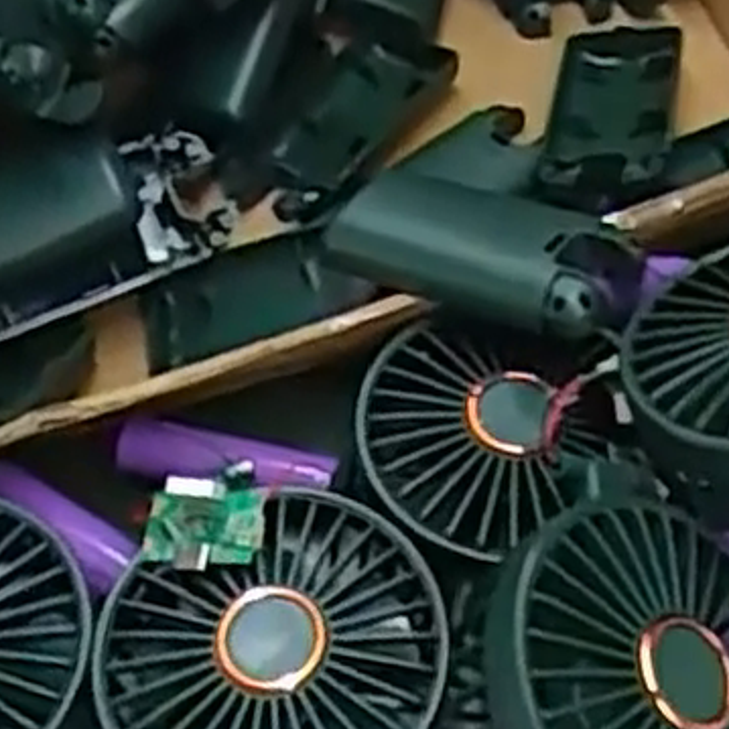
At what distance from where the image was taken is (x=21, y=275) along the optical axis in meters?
0.427

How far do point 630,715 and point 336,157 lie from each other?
0.231 metres

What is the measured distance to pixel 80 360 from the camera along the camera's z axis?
17.56 inches

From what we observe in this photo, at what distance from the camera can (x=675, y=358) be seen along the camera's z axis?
34.6cm

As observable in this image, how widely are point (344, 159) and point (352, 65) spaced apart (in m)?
0.061

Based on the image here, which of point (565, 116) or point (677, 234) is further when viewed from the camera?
point (565, 116)

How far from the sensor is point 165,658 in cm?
35.5

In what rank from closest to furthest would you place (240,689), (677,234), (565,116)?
(240,689), (677,234), (565,116)

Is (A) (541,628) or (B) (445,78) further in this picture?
(B) (445,78)

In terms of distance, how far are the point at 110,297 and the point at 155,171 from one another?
0.044 m

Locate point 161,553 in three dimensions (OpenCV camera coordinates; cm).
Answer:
(-5.2, 4.9, 36.8)

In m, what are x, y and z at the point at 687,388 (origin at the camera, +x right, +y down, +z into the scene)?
(0.080, 0.006, 0.334)

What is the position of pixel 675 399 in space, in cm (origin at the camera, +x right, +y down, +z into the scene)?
(7.6, 0.8, 33.3)

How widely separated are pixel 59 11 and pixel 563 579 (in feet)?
0.762

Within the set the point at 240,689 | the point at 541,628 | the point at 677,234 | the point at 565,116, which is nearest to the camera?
the point at 541,628

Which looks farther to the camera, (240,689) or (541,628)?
(240,689)

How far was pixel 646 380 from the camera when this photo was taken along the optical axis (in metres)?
0.343

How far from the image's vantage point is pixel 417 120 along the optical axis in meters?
0.498

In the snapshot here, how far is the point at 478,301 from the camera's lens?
0.390 metres

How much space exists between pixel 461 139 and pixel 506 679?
24.0cm

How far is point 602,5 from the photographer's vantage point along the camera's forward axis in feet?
1.720

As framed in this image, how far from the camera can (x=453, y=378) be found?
398 millimetres
